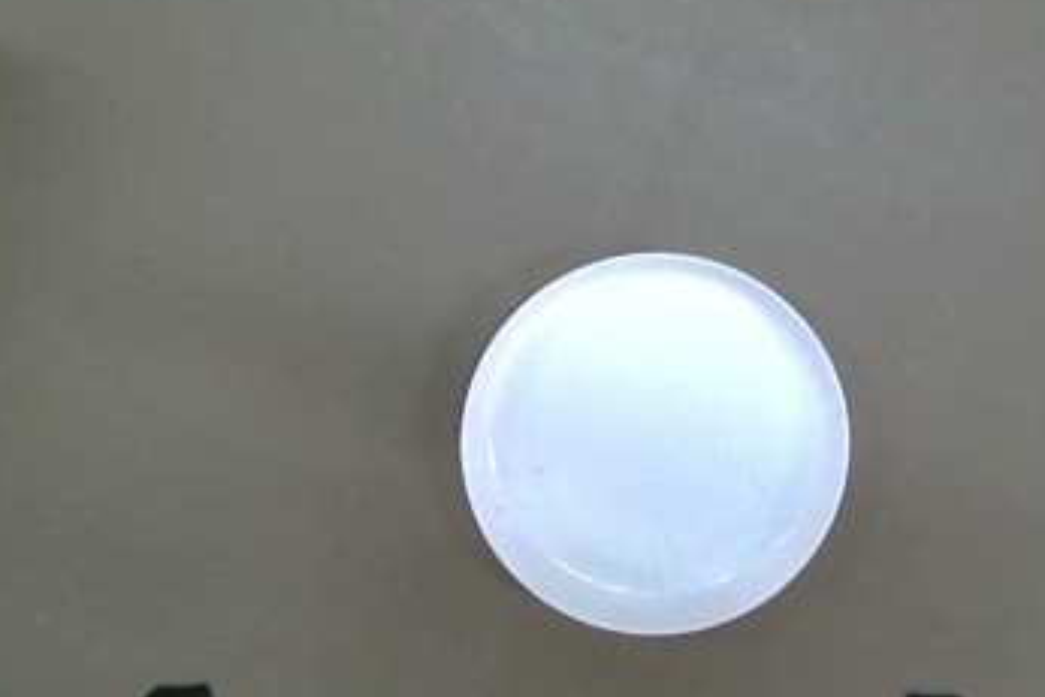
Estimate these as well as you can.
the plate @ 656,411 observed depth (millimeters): 566
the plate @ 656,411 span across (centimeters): 18.3
